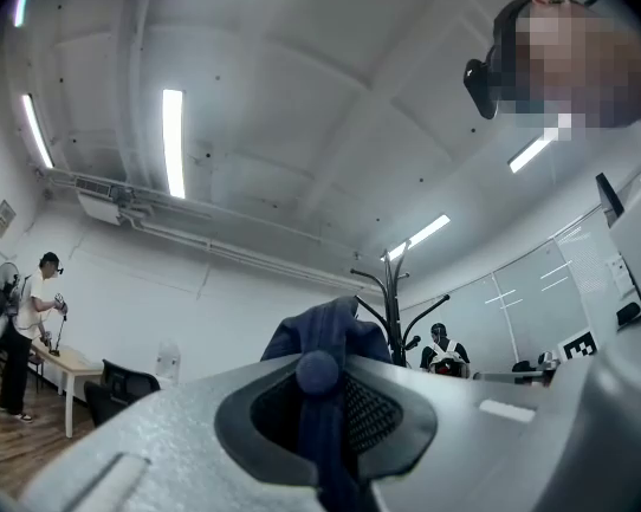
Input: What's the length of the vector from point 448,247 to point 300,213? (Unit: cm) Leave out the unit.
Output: 298.3
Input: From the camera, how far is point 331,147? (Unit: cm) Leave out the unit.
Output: 234.7
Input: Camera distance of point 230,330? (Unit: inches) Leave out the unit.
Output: 96.6
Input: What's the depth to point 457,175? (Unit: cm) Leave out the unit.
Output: 238.5
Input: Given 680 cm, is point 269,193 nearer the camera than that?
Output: Yes.
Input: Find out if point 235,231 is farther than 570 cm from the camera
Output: No.
